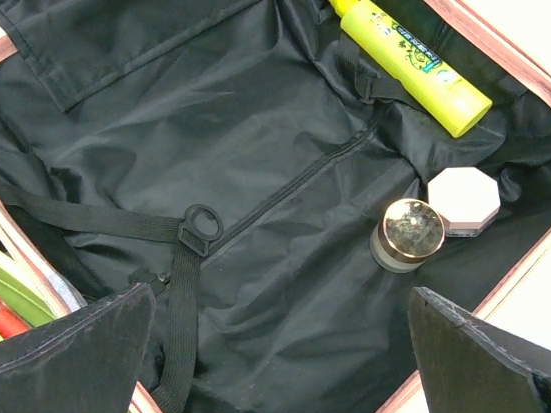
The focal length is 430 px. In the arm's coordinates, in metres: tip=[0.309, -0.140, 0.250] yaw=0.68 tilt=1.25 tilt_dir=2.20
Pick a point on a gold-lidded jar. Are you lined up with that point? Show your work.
Gold-lidded jar: pixel (411, 230)
Spot straight below the gripper: (255, 362)
Offset right in the picture ≈ 0.130 m
Offset up in the picture ≈ 0.110 m
Picture right, in the arm's axes = (cos(yaw), sin(yaw)) = (cos(0.68), sin(0.68)) = (0.778, 0.629)
Picture up, in the arm's axes = (-sin(yaw), cos(yaw)) = (-0.629, 0.778)
Move = offset right * picture right + offset up * picture up = 0.130 * (0.778, 0.629) + 0.110 * (-0.629, 0.778) = (0.032, 0.167) m
Goal = tip + move = (0.309, -0.140) + (0.032, 0.167) = (0.341, 0.027) m
Distance to move = sqrt(0.032^2 + 0.167^2) = 0.170 m
Lined up (within 0.02 m)? 0.170 >= 0.02, so no
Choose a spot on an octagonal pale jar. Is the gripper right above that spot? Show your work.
Octagonal pale jar: pixel (463, 198)
Spot straight below the gripper: (255, 362)
Offset right in the picture ≈ 0.188 m
Offset up in the picture ≈ 0.150 m
Picture right, in the arm's axes = (cos(yaw), sin(yaw)) = (cos(0.68), sin(0.68)) = (0.778, 0.629)
Picture up, in the arm's axes = (-sin(yaw), cos(yaw)) = (-0.629, 0.778)
Move = offset right * picture right + offset up * picture up = 0.188 * (0.778, 0.629) + 0.150 * (-0.629, 0.778) = (0.052, 0.235) m
Goal = tip + move = (0.309, -0.140) + (0.052, 0.235) = (0.361, 0.095) m
Distance to move = sqrt(0.052^2 + 0.235^2) = 0.241 m
Lined up (within 0.02 m)? 0.241 >= 0.02, so no
